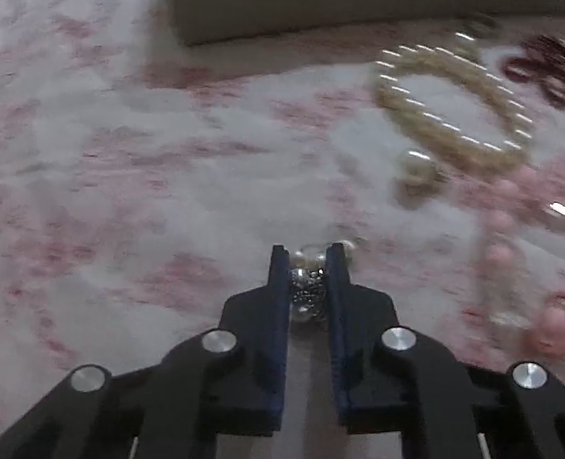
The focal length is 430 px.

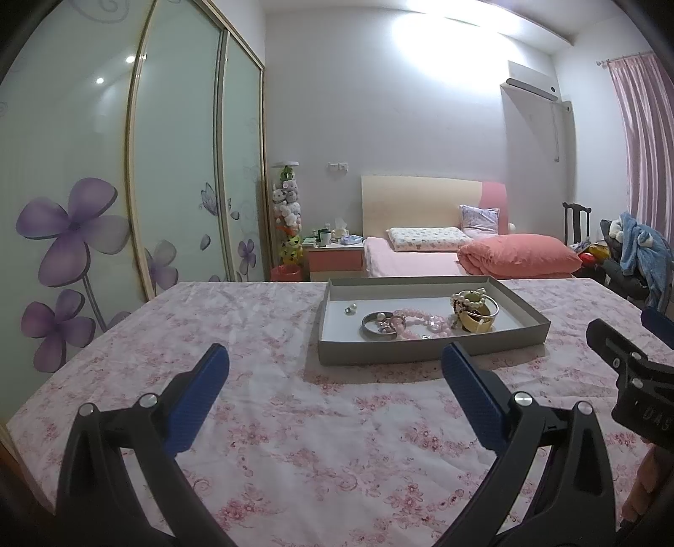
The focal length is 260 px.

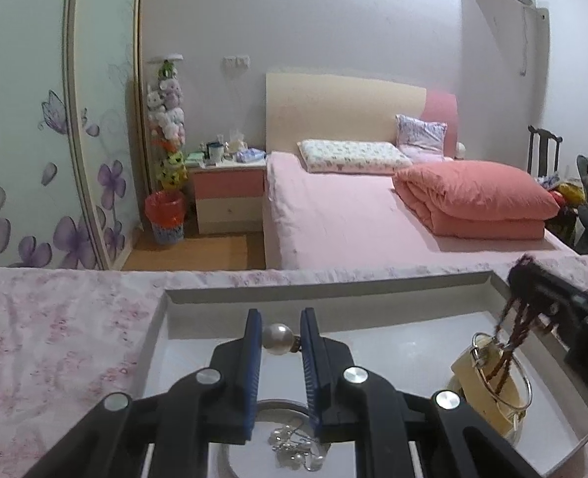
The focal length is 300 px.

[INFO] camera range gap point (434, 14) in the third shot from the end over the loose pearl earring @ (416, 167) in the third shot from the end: 5.4 cm
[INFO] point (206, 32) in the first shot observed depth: 19.4 cm
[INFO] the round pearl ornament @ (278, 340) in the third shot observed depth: 11.4 cm
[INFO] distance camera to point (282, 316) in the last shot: 24.5 cm
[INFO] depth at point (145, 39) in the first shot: 20.7 cm
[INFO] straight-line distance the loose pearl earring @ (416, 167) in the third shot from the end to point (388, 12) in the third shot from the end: 10.4 cm
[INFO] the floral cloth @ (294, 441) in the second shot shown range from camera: 18.7 cm
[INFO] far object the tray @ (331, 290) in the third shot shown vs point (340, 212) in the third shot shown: point (340, 212) in the third shot shown
